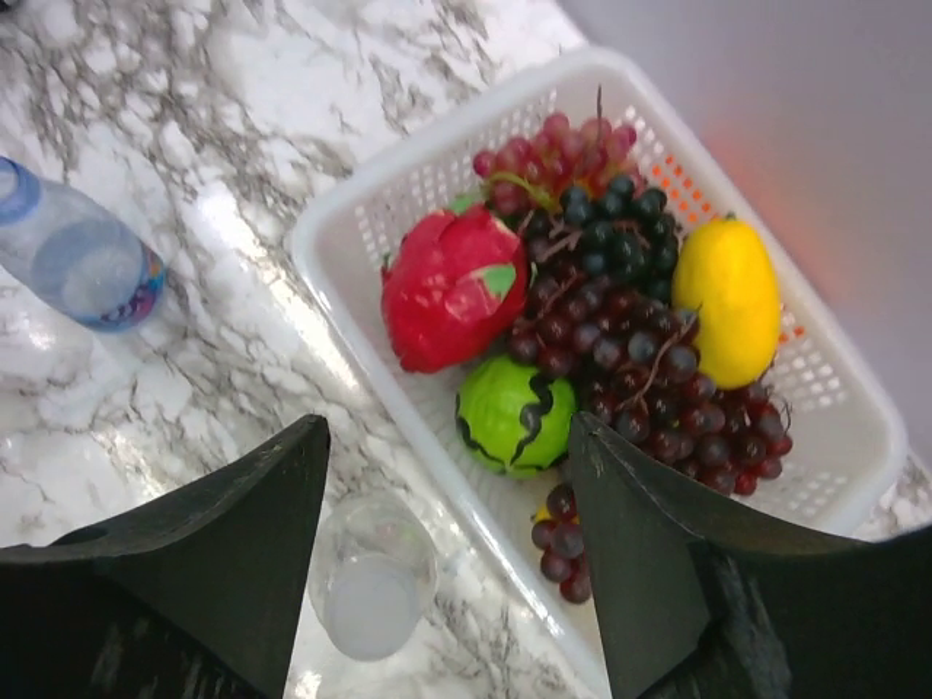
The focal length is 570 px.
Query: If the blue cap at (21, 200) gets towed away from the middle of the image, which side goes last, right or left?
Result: Right.
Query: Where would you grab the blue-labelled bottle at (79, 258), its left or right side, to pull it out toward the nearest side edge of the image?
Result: Left.
